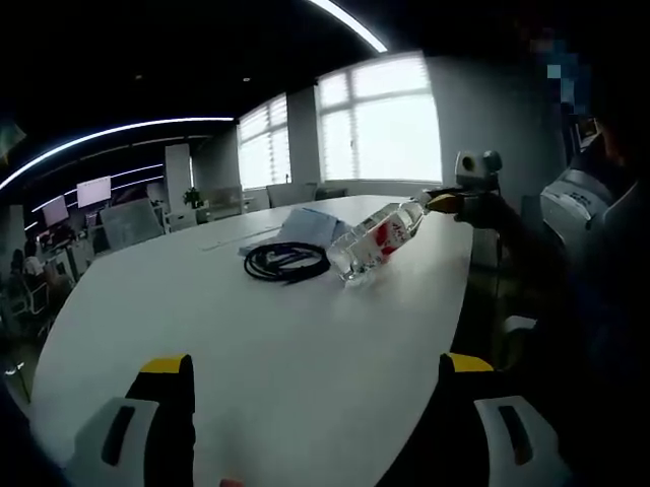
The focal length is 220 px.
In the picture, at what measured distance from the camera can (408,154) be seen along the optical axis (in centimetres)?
227.9

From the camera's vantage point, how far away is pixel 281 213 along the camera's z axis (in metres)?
0.984

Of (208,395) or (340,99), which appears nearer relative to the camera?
(208,395)

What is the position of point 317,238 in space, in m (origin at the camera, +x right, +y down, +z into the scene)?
(-0.011, -0.031, 0.437)

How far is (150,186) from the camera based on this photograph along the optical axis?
16.279 ft

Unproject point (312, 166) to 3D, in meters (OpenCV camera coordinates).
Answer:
(-0.180, -1.493, 3.444)

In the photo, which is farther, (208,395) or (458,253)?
(458,253)

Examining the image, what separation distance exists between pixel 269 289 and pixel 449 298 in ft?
0.796

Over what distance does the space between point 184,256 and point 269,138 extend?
14.761 ft

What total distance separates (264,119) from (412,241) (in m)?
4.919

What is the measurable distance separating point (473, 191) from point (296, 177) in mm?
3820

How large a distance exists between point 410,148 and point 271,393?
9.006 feet

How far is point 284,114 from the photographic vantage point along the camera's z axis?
11.787 feet

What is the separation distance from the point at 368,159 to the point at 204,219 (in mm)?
2678

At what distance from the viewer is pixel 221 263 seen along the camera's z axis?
402 mm

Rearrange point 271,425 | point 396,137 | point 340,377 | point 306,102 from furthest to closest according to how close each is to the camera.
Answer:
point 306,102, point 396,137, point 340,377, point 271,425

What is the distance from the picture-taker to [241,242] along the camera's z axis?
54.1cm

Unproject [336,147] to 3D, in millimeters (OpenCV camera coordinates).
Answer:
(217, -1676, 3065)

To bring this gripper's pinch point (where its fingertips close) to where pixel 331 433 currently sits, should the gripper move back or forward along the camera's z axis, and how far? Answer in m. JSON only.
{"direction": "back", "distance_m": 0.024}

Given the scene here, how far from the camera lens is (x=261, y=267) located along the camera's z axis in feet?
1.198

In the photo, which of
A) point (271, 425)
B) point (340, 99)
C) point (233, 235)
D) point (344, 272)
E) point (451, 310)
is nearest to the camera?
point (271, 425)

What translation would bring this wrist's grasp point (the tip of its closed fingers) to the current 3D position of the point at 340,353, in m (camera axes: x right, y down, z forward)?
(0.018, 0.036, 0.049)

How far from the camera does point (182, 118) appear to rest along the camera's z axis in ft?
10.712

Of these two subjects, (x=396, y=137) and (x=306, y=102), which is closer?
(x=396, y=137)

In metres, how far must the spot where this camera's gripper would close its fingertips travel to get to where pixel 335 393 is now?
0.053

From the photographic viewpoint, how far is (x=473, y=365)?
73mm

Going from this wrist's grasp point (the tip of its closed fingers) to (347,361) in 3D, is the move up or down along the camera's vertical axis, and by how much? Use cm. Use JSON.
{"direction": "down", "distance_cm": 3.9}
